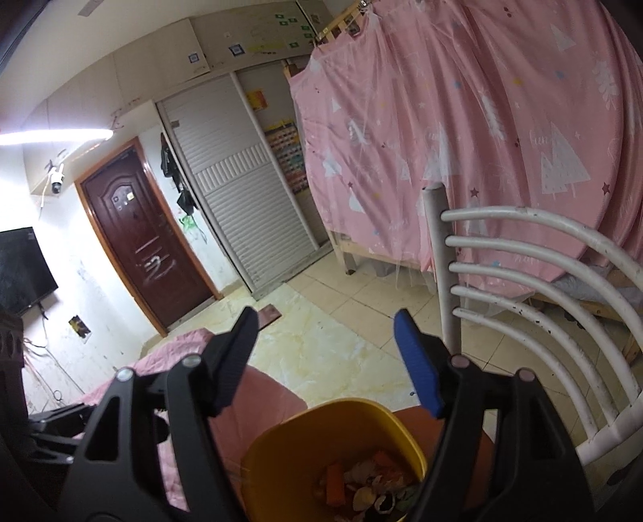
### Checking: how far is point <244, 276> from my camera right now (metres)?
Around 2.094 metres

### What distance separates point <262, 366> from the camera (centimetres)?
Around 136.8 centimetres

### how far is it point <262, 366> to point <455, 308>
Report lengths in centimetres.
Around 134.7 centimetres

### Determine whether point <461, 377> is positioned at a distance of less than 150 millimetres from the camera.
Yes

